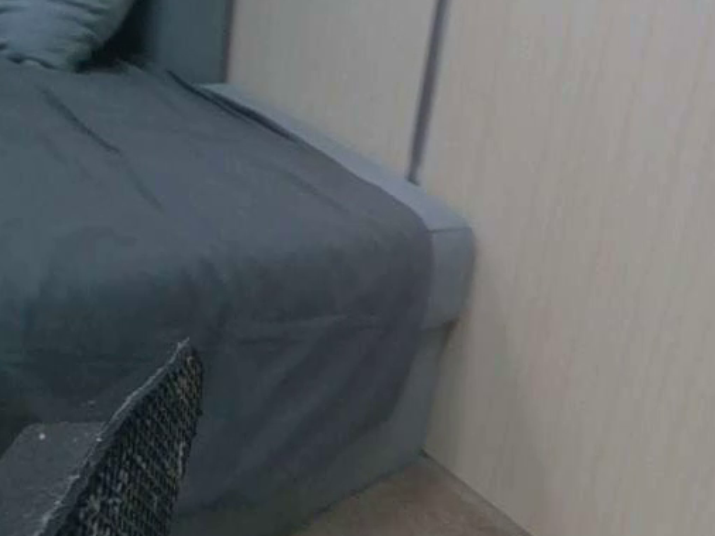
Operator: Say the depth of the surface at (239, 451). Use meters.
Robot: 0.689 m
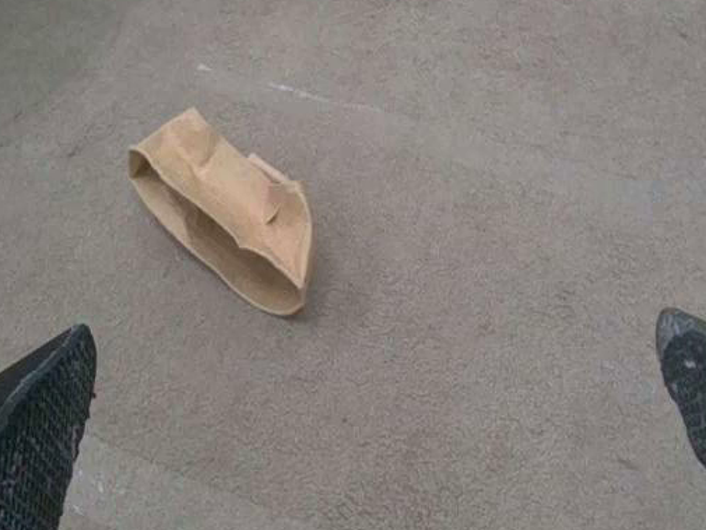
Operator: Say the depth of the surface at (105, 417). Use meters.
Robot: 0.494 m
